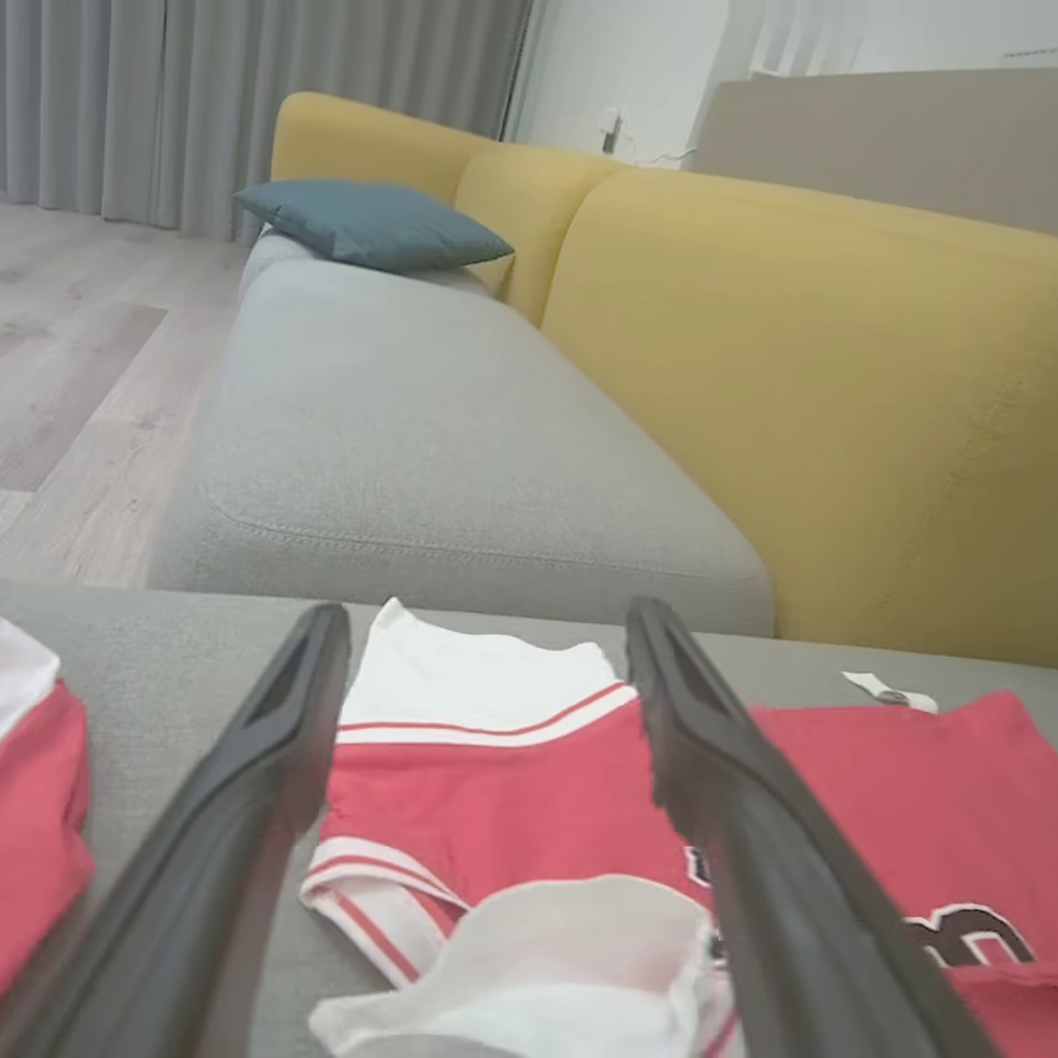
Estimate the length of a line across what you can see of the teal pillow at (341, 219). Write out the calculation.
True span ≈ 62.6 cm
Opposite edges: (242, 203), (511, 248)
Span in the image = √((511 − 242)² + (248 − 203)²) = 273 px
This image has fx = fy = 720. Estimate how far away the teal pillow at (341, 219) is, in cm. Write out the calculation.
Distance = focal length × true span / span in the image = 720 × 62.6 / 273 = 165.1 cm
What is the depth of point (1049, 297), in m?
0.55
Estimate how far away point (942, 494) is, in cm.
60.4
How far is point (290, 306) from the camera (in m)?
1.04
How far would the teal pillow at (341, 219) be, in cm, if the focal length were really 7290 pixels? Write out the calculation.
Distance = focal length × true span / span in the image = 7290 × 62.6 / 273 = 1671.6 cm
